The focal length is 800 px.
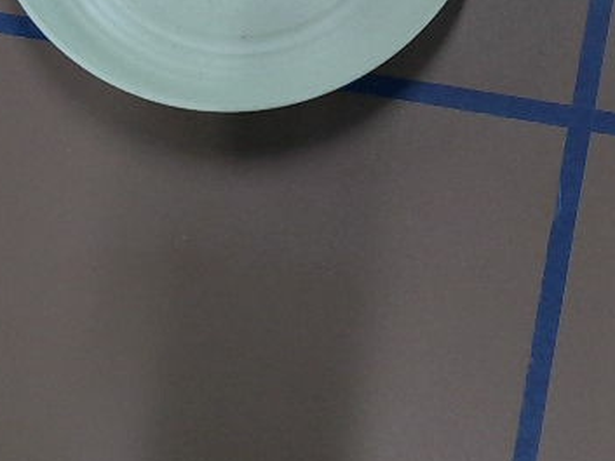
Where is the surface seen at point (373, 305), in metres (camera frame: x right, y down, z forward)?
(0.030, 0.034, 0.369)

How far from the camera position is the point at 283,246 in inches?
14.66

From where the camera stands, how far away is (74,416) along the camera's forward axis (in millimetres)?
382

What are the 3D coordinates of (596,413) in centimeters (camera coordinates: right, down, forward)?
(12.7, 8.0, 36.0)

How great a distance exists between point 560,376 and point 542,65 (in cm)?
13.9

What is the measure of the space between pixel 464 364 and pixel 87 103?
0.213 meters

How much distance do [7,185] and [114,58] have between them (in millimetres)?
85

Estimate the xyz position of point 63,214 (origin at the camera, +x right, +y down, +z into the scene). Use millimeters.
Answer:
(-116, -8, 382)

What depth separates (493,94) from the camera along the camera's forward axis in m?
0.362

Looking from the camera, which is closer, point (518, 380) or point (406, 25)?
point (406, 25)

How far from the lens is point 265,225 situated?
373 mm

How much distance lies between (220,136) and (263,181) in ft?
0.098

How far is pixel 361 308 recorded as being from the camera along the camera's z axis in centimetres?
36.9

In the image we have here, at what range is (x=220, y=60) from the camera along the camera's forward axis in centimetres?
36.2

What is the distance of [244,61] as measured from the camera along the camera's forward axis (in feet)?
1.186

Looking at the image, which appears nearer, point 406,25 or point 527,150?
point 406,25

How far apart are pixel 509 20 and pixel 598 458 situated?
199 millimetres

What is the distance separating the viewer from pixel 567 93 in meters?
0.359

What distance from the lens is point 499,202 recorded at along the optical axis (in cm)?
36.3

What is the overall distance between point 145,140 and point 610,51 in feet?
0.715
